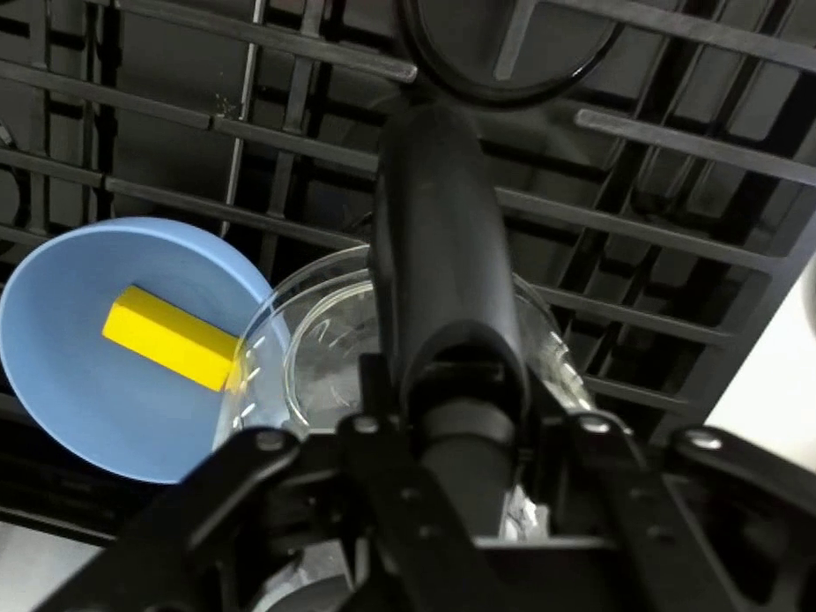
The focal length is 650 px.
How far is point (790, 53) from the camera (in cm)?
30.9
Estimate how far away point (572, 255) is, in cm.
42.7
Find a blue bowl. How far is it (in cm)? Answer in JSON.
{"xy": [120, 408], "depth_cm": 42.1}
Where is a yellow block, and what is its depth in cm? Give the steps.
Position in the image: (151, 327)
Opposite edges: (158, 364), (184, 312)
Apparent size = sqrt((184 - 158)^2 + (364 - 312)^2) = 58 px
Actual size ≈ 3.6 cm
Distance = focal length * actual size / apparent size = 650 * 3.6 / 58 = 40.3 cm
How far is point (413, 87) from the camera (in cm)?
39.0
